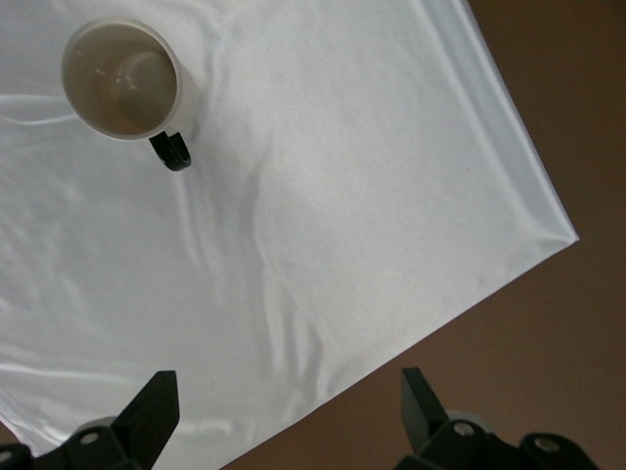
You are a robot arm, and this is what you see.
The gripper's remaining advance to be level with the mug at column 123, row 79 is 23.6 centimeters.
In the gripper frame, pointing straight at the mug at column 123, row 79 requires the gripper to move up.
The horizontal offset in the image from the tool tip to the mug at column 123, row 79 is 17.8 centimeters left.
